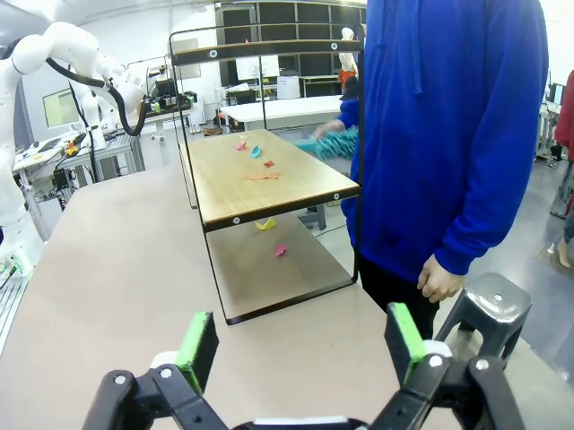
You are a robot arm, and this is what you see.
- Of the two, the surface at (500, 92) and the surface at (137, 226), which one is farther back?
= surface at (137, 226)
- Range to the surface at (337, 300), in centimetres? Round it. Digits only.
= 46
- depth of the surface at (486, 363)
Give it in centimetres. Round it. Digits only.
= 8
- How far off is the surface at (204, 252) from whoever took this picture, in centimetres? Round it. Digits only.
= 59
- From this vantage point, how far off is the surface at (430, 383), in centimetres? Round it. Digits only.
= 8
- In this picture, how far from the camera is the surface at (299, 249), in centimetres? Round it. Digits only.
= 59
